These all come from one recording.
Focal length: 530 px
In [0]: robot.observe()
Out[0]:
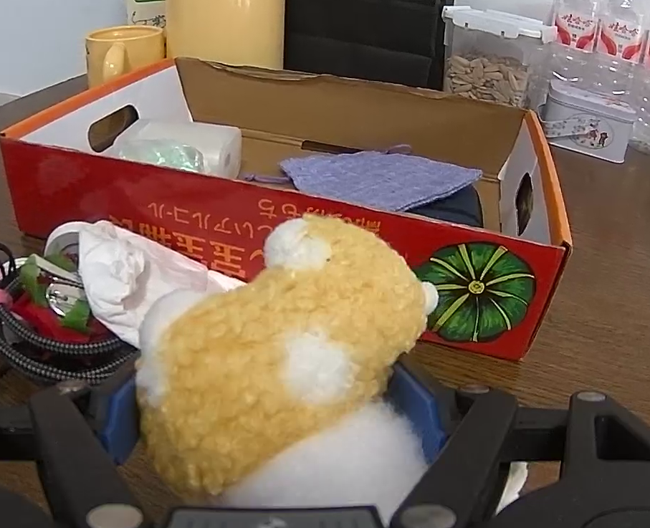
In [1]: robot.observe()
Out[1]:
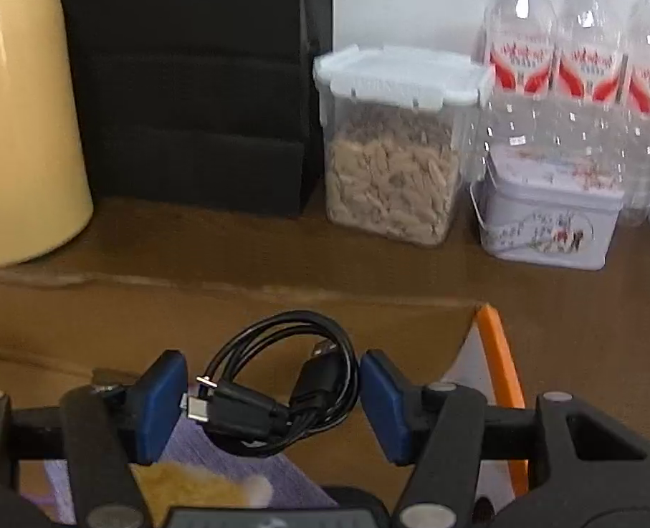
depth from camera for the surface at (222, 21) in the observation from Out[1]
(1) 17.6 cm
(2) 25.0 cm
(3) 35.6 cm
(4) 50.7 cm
3
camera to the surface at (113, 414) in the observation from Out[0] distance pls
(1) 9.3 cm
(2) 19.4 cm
1
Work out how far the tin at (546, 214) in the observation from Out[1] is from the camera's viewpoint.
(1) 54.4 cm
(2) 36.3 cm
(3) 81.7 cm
2
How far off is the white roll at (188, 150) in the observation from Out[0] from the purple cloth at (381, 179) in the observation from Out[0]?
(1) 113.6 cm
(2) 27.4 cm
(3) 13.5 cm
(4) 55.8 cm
3
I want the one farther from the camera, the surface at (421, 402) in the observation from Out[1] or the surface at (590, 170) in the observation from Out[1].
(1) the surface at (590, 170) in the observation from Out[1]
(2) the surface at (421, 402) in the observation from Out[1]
1
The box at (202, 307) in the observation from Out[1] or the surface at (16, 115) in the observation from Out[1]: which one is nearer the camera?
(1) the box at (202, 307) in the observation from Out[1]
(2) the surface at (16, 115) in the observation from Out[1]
1
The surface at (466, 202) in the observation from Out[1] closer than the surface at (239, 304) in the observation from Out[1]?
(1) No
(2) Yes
1
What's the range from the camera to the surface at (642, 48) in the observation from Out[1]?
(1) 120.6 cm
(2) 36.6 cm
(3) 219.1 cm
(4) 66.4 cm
2
